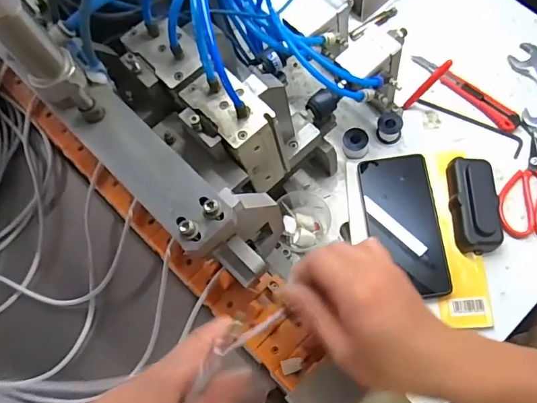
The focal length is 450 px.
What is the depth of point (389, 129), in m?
0.53
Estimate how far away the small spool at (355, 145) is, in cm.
53.0
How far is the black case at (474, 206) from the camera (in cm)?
49.7
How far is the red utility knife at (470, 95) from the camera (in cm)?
55.3
